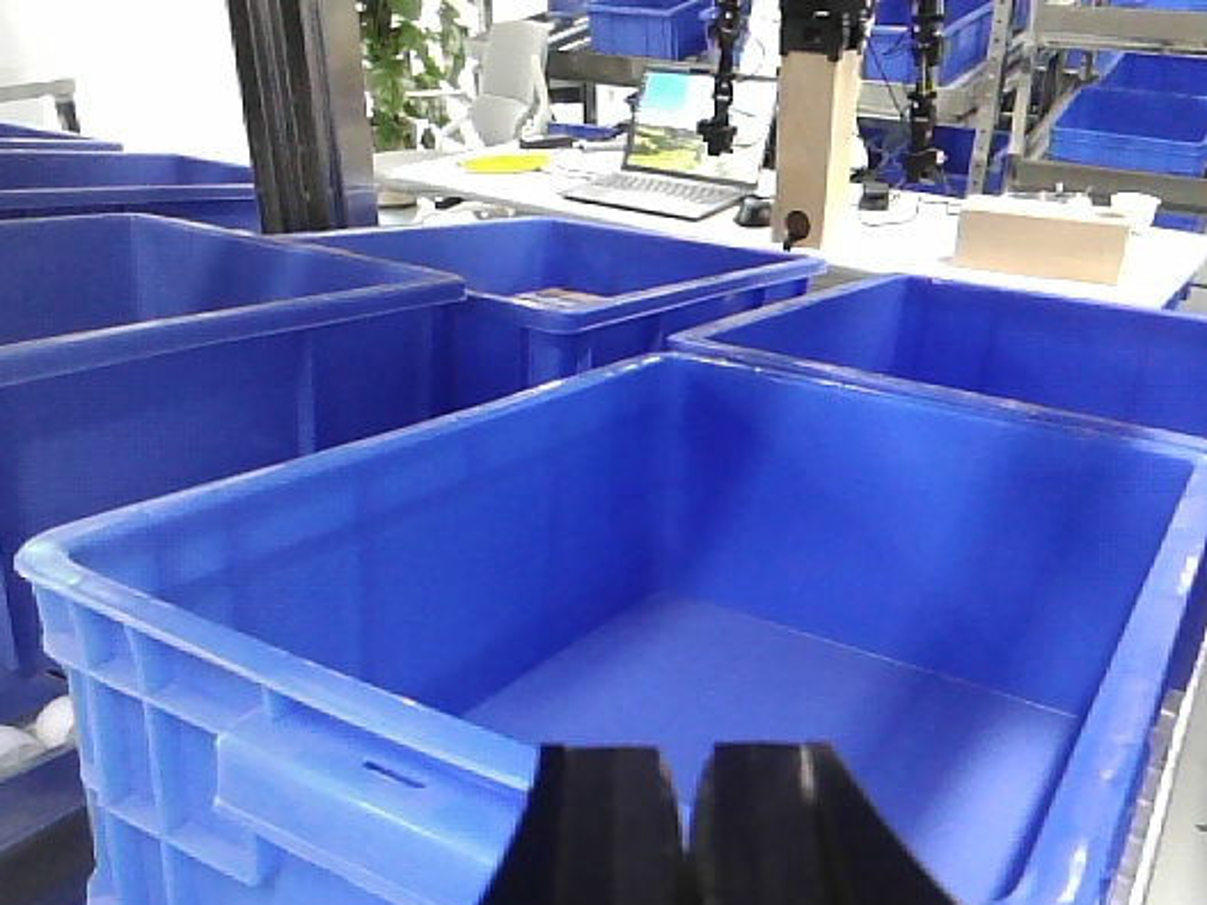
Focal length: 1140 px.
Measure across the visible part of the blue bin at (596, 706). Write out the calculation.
Actual span: about 35.9 cm
Edges: (94, 806), (1186, 589)
Apparent span = sqrt((1186 - 94)^2 + (806 - 589)^2) = 1113 px
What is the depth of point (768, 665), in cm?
64.0
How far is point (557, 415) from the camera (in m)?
0.571
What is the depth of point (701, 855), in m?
0.097
